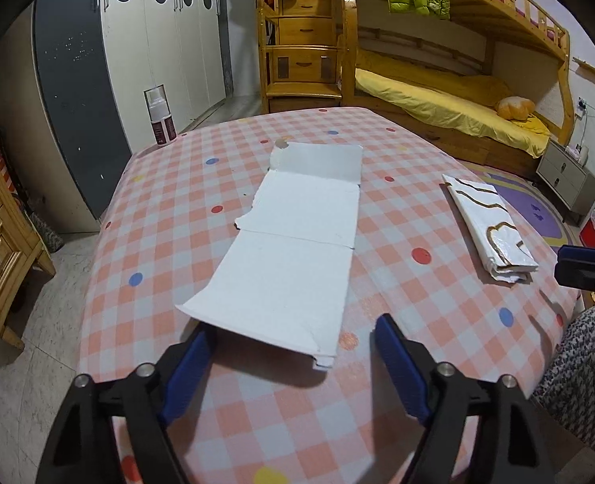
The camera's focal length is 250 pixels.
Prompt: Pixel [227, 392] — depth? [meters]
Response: The depth is 0.095 m.

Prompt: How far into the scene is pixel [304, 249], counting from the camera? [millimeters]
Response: 156 mm from the camera.

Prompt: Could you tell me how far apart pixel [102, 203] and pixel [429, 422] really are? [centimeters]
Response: Straight line: 118.2 cm.

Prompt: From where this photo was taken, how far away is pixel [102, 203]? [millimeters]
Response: About 806 mm.

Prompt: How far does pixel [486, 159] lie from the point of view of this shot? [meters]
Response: About 1.203 m from the camera.

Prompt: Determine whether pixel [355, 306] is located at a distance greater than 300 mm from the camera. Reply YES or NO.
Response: NO

